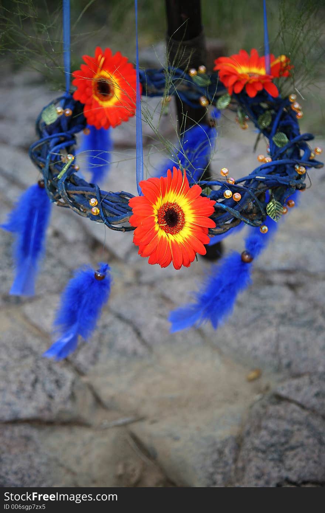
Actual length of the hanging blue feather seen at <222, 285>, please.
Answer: Best guess, 17.7 centimeters.
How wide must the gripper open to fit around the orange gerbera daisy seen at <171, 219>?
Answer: 9.5 centimeters wide.
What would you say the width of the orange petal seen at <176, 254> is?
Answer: Something like 1.0 centimeters.
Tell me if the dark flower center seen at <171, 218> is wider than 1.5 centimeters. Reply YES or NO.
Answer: YES
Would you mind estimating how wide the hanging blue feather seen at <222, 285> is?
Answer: About 4.1 centimeters.
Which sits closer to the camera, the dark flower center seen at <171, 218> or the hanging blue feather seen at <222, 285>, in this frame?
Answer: The dark flower center is the nearer one.
